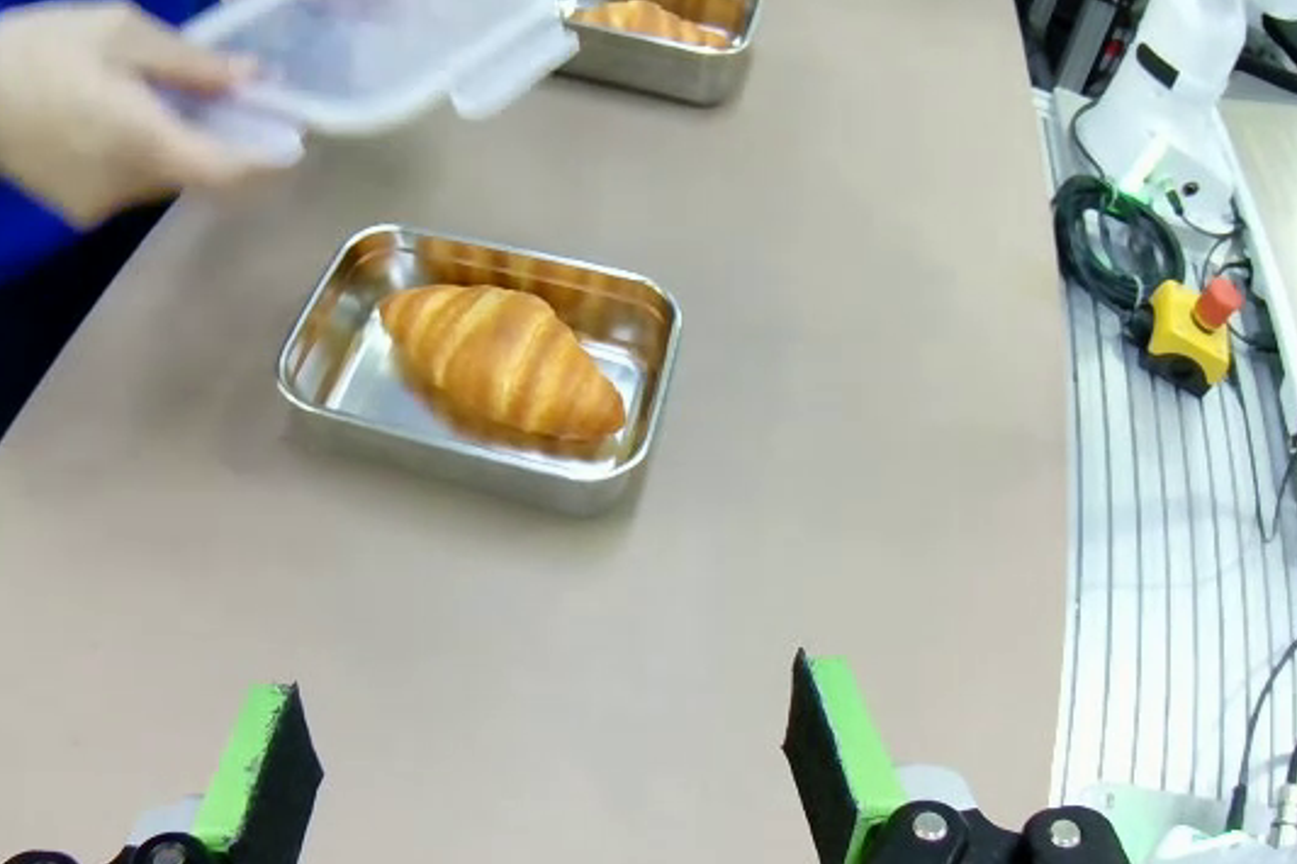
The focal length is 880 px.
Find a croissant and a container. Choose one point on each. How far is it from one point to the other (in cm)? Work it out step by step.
Croissant: pixel (495, 349), depth: about 43.6 cm
Container: pixel (624, 337), depth: about 48.0 cm
Gap across the image: about 7.0 cm
Depth gap = 48.0 - 43.6 = 4.4 cm
Straight-line distance = sqrt(gap across the image^2 + depth gap^2) = sqrt(7.0^2 + 4.4^2) = 8.3 cm
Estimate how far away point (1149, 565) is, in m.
0.57
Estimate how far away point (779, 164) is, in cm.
59.0
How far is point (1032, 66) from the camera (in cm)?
190.0
